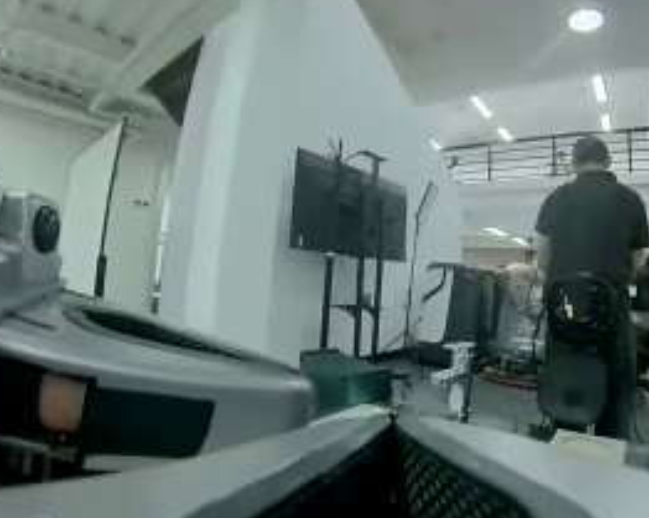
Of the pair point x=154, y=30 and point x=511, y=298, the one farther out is point x=511, y=298.
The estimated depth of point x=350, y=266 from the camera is 2.76 m.
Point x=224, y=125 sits 1.37 m from the camera.
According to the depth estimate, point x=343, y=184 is 2.48 m from the camera.
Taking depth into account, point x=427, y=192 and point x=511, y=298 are 1.17 m apart.
